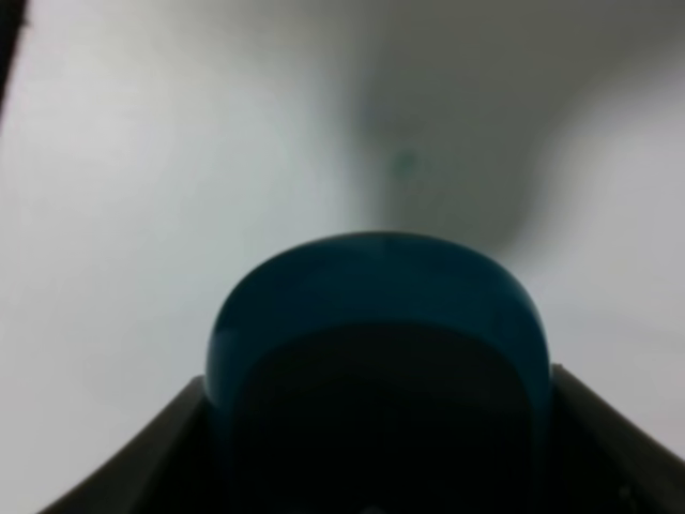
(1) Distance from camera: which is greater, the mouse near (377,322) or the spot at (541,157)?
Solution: Of the mouse near (377,322) and the spot at (541,157), the one sitting further away is the spot at (541,157).
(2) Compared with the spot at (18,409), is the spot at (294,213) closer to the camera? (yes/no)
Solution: Yes.
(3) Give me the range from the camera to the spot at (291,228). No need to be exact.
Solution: In this image, the depth of the spot at (291,228) is roughly 20 cm.
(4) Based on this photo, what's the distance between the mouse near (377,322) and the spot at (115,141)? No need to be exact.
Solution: The 3D distance between the mouse near (377,322) and the spot at (115,141) comes to 12 cm.
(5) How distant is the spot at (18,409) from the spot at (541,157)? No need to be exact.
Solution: A string stretched from the spot at (541,157) to the spot at (18,409) would measure 19 cm.
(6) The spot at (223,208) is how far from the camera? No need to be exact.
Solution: From the viewpoint of this photo, the spot at (223,208) is 19 cm away.
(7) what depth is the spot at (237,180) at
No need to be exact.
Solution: In this image, the depth of the spot at (237,180) is roughly 19 cm.
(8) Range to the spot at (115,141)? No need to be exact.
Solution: Seen from the camera, the spot at (115,141) lies at a depth of 18 cm.
